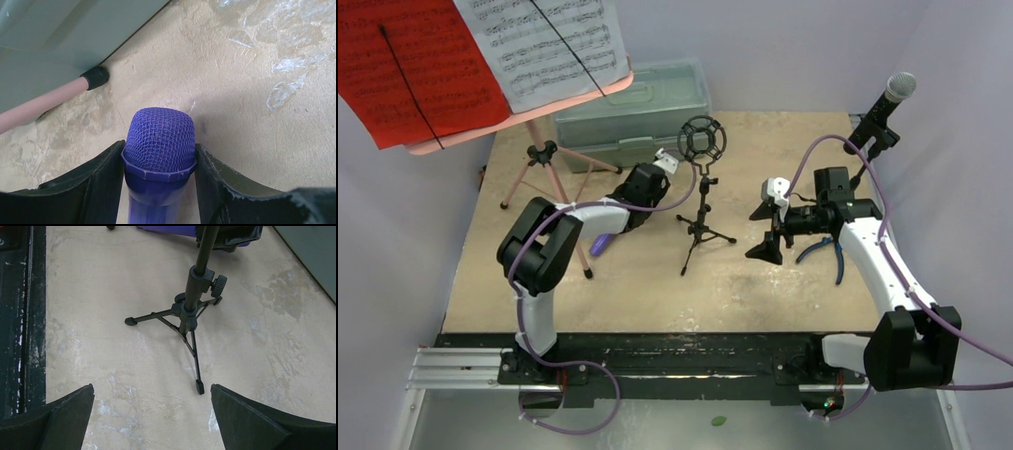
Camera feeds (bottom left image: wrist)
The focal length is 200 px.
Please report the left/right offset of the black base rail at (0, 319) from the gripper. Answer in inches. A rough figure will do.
About 11 inches left.
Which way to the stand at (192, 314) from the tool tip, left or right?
Going by the photo, right.
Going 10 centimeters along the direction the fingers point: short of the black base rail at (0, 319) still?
Yes.
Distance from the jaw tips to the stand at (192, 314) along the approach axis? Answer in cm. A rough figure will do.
It's 12 centimeters.
